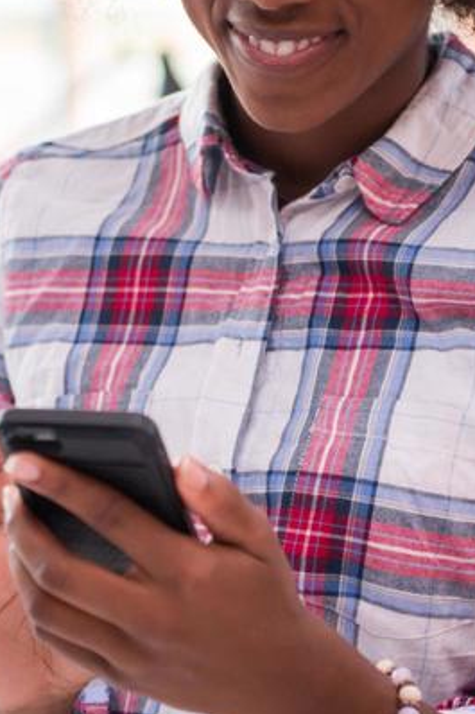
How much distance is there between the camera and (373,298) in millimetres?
1191

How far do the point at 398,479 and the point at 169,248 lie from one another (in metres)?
0.24

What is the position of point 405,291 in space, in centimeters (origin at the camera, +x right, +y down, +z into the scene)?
(10, -4, 118)

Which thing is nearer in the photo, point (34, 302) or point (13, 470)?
point (13, 470)

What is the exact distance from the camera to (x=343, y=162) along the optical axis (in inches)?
49.5

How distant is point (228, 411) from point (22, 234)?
23 cm

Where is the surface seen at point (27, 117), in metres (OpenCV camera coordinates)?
(-0.76, -0.86, 7.25)

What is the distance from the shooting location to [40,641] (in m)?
1.05

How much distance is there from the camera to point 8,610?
3.57 feet

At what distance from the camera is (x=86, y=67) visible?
731 centimetres

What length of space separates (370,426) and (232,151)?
0.22 meters

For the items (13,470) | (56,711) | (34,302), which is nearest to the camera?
(13,470)

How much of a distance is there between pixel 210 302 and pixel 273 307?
5cm

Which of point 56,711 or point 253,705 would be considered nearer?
point 253,705

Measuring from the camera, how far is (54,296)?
1.30m

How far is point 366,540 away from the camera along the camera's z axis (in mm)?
1132

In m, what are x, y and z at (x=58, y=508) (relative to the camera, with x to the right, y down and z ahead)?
(-0.08, 0.07, 0.89)

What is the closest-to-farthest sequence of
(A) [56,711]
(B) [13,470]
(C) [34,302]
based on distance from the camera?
(B) [13,470] < (A) [56,711] < (C) [34,302]

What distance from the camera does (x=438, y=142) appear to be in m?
1.22

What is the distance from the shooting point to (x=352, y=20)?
1201 mm

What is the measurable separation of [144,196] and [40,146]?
0.35 ft

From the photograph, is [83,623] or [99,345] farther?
[99,345]

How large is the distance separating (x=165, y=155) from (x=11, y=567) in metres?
0.45
